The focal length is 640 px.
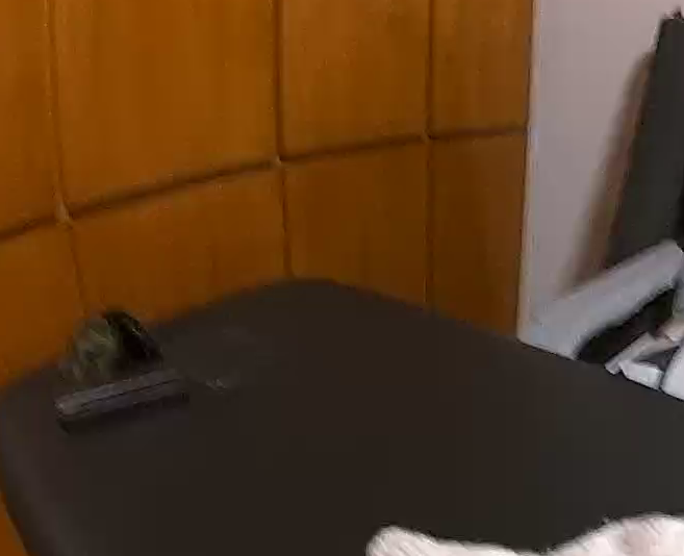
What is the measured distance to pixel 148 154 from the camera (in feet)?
3.19

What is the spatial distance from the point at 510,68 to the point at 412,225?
1.607 ft

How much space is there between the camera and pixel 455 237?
1.51m

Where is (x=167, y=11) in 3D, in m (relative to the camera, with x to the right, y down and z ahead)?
(-0.290, -0.427, 0.933)

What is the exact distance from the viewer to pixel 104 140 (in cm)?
91.9

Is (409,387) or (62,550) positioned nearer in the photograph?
(62,550)

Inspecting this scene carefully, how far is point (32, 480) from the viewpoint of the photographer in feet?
1.87

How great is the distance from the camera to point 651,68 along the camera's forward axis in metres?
1.19

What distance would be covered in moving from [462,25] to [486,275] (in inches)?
25.14

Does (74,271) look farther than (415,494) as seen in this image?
Yes

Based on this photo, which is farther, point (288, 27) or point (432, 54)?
point (432, 54)

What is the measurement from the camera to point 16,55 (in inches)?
31.44

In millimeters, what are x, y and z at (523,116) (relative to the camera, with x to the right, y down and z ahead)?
(445, -430, 1575)

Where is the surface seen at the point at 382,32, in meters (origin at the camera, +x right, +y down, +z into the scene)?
(0.060, -0.494, 1.221)

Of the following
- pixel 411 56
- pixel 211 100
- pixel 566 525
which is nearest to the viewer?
pixel 566 525

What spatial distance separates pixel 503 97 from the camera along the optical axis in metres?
1.50

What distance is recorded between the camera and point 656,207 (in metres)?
1.16

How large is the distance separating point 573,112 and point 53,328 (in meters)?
1.26

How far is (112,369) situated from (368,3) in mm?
842

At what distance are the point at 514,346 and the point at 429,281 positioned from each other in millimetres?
738

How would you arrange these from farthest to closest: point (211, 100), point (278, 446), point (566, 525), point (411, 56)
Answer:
point (411, 56) → point (211, 100) → point (278, 446) → point (566, 525)

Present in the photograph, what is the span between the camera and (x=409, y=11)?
1251 millimetres

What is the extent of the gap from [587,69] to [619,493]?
1259mm
